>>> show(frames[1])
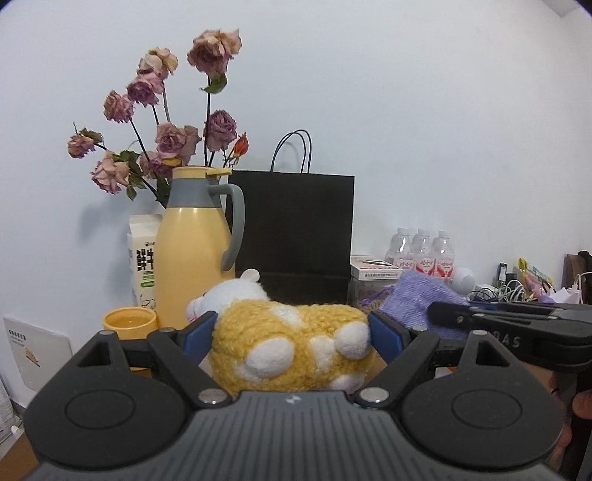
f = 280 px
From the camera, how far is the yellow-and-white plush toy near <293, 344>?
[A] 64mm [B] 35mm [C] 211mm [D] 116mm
[D] 116mm
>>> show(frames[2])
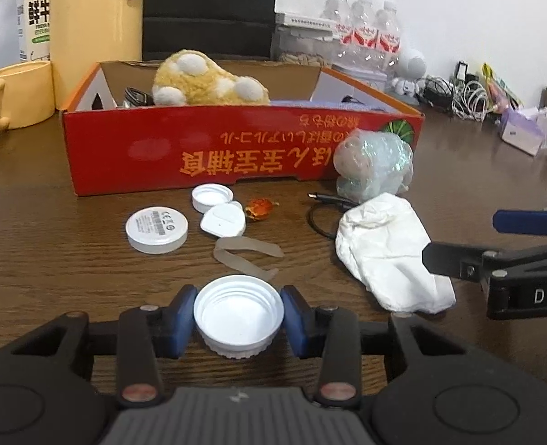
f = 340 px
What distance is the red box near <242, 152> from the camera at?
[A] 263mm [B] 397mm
[A] 263mm
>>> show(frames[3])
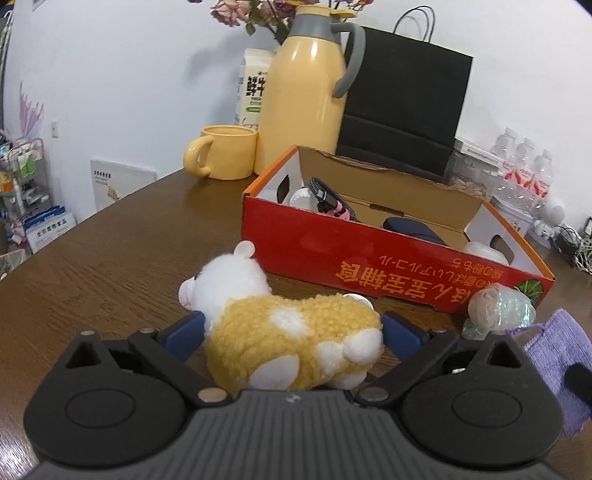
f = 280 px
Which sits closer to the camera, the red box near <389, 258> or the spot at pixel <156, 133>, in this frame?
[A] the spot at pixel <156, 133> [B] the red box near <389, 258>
[B] the red box near <389, 258>
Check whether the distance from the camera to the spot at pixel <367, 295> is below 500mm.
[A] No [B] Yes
[B] Yes
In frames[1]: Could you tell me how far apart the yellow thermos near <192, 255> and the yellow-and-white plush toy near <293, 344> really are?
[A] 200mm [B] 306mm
[B] 306mm
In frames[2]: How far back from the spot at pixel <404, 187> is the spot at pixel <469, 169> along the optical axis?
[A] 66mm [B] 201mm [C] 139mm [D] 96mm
[C] 139mm
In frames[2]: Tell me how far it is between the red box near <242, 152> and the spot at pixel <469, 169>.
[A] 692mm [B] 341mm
[B] 341mm
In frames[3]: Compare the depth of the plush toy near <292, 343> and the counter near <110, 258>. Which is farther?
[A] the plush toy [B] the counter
[B] the counter
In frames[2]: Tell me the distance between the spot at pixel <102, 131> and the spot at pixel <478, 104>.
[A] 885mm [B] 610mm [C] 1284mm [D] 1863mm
[A] 885mm
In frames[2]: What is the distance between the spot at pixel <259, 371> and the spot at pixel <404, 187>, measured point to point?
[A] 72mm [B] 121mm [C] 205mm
[C] 205mm
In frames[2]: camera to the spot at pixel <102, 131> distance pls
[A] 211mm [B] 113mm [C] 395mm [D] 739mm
[A] 211mm
